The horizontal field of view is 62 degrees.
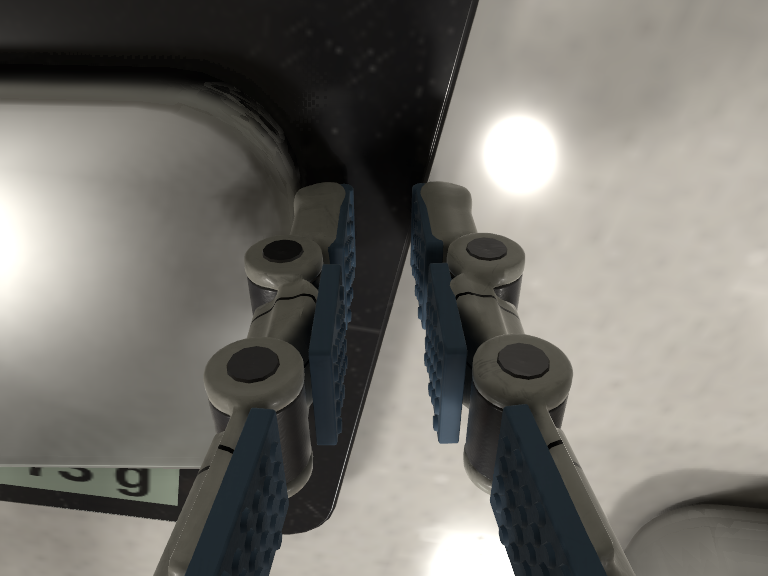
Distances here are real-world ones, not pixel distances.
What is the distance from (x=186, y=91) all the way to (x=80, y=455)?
11.8 centimetres

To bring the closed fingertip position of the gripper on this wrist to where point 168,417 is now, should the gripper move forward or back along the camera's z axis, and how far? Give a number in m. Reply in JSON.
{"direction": "forward", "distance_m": 0.039}

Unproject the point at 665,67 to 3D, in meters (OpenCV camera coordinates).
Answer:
(0.069, -0.054, 0.156)

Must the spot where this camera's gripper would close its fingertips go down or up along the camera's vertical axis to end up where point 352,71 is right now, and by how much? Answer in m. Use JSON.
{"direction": "up", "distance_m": 0.042}

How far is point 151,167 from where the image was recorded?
136mm

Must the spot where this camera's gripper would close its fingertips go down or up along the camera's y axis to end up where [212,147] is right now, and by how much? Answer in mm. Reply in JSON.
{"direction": "up", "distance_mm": 24}

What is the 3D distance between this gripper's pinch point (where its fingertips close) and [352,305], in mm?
37

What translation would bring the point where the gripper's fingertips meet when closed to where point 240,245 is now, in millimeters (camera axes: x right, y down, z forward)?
(-33, -5, 7)

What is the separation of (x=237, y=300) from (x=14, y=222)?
5.2 cm

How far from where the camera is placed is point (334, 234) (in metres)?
0.128

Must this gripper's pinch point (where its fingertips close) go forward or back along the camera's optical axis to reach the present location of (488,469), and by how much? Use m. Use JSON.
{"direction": "back", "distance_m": 0.038}

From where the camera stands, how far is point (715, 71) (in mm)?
156

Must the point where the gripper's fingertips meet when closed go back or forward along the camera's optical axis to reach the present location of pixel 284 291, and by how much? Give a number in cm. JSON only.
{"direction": "back", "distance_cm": 2.5}

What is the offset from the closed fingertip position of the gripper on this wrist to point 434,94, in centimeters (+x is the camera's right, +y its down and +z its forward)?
(1.1, -3.8, 0.1)

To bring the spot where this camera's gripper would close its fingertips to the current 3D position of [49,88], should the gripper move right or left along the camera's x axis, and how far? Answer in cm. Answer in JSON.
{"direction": "left", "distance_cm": 6.7}

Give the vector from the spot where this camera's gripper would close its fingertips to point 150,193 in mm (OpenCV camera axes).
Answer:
(-51, -16, -1)

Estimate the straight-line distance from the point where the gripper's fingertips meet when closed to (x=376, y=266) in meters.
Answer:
0.027

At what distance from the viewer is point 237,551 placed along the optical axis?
0.248 ft

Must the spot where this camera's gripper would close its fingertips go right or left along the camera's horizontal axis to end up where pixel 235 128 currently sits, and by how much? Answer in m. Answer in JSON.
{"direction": "left", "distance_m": 0.031}

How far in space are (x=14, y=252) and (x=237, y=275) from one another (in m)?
0.051
